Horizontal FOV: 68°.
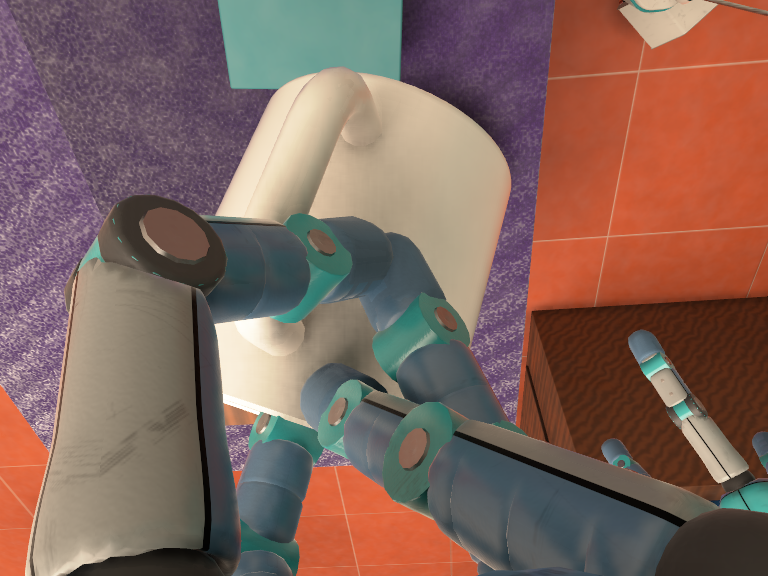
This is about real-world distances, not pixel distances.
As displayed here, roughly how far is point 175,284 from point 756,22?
137.9cm

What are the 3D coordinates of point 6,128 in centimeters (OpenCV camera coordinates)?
(-39.4, -16.7, 59.6)

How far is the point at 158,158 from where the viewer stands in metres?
0.61

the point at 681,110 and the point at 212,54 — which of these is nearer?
the point at 212,54

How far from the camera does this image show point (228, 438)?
913 mm

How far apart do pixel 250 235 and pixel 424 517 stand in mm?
2298

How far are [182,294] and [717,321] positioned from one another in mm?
1651

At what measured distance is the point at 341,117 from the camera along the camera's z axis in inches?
4.42

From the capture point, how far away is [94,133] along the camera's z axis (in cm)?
59.8

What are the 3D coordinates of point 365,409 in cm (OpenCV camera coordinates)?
(-0.3, 2.1, 9.7)

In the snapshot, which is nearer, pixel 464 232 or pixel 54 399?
pixel 464 232

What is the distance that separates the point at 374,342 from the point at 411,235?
4.3 cm

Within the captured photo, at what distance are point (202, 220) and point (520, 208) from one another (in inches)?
24.05

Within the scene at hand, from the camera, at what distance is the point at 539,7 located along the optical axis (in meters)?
0.52

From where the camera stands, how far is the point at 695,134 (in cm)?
124.4

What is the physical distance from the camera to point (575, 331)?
1475mm

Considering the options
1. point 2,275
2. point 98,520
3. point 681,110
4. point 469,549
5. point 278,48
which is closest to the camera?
point 98,520

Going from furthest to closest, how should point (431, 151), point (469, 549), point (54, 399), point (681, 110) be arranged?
1. point (681, 110)
2. point (54, 399)
3. point (431, 151)
4. point (469, 549)

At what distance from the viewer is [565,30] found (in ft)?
3.65

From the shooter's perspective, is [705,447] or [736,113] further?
[736,113]

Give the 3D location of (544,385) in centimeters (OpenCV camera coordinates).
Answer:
(40.8, 24.8, 145.0)

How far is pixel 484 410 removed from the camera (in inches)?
3.75

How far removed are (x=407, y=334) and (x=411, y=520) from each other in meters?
2.29
